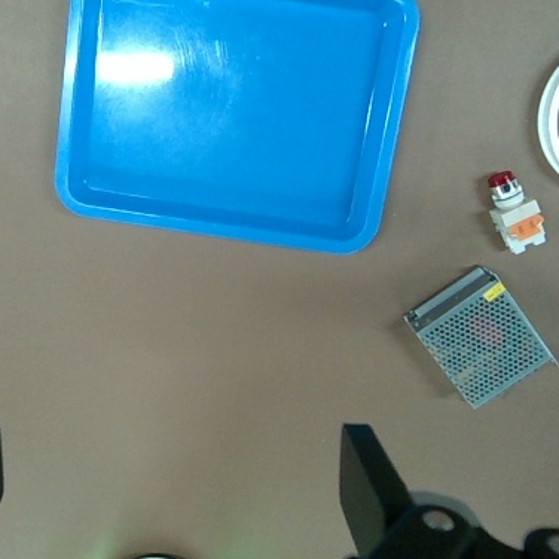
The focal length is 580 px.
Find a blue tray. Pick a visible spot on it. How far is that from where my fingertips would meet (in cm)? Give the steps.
Where the fingertips would meet: at (170, 456), depth ≈ 16.4 cm
Blue tray: at (234, 89), depth ≈ 59.0 cm
Forward = object depth − fingertip depth = 59.0 − 16.4 = 42.6 cm
Right of the fingertips ≈ 3.8 cm
Down from the fingertips ≈ -21.4 cm
Total distance = √(forward² + right² + down²) = √(42.6² + 3.8² + (-21.4)²) = 47.8 cm
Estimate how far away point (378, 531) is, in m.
0.117
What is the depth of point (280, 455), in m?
0.673
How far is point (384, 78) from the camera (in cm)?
57.1
